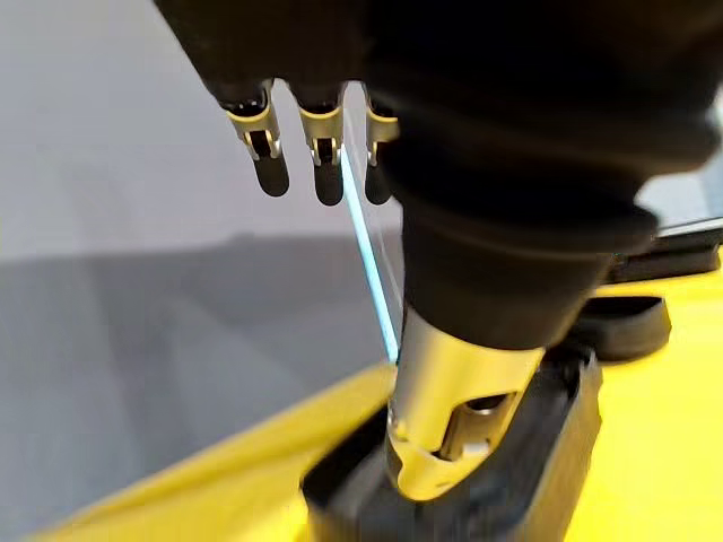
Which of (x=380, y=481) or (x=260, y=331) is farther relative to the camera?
(x=260, y=331)

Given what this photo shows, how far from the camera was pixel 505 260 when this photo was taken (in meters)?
0.069

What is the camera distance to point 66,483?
1.433ft

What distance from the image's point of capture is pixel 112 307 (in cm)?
51.4

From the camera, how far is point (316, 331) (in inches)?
28.89

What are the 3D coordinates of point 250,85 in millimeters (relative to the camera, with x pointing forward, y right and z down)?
(97, -34, -55)

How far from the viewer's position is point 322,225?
0.817 metres

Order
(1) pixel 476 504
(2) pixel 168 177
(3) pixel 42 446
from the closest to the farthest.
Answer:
(1) pixel 476 504 → (3) pixel 42 446 → (2) pixel 168 177

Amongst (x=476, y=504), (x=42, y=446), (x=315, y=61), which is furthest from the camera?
(x=42, y=446)

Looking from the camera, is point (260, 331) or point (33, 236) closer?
point (33, 236)

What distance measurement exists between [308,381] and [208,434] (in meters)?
0.199

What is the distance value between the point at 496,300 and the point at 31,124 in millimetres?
701

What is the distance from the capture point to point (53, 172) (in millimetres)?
500

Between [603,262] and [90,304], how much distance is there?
62.5 centimetres

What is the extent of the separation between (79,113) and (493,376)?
28.42 inches

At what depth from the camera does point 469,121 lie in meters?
0.055

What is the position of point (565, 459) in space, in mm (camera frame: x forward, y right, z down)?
(208, 118, 108)

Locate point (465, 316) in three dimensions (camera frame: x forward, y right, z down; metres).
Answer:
(0.088, 0.025, 0.009)

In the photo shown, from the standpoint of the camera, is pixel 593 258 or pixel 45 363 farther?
pixel 45 363

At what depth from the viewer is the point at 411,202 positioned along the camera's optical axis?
70 mm

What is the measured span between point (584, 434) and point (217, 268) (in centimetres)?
59.5

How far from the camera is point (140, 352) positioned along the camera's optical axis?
52.2cm

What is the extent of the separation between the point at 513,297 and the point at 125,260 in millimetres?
622
